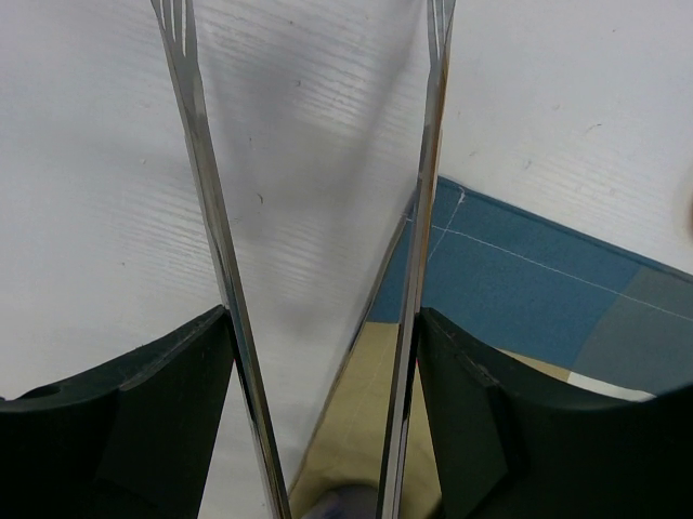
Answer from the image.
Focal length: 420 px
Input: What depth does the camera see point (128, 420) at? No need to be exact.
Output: 8 centimetres
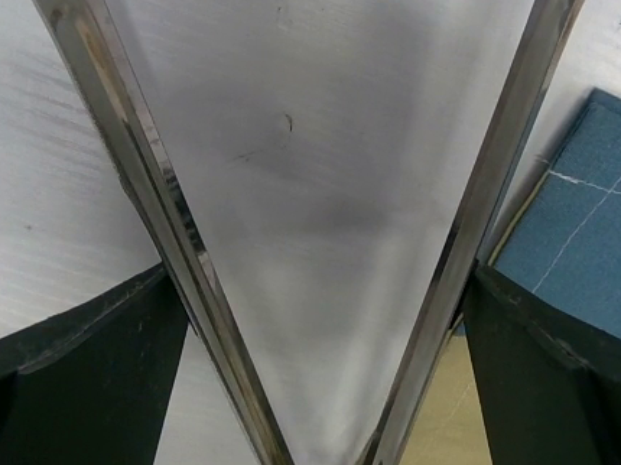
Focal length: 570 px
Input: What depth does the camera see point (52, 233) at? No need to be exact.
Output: 15 centimetres
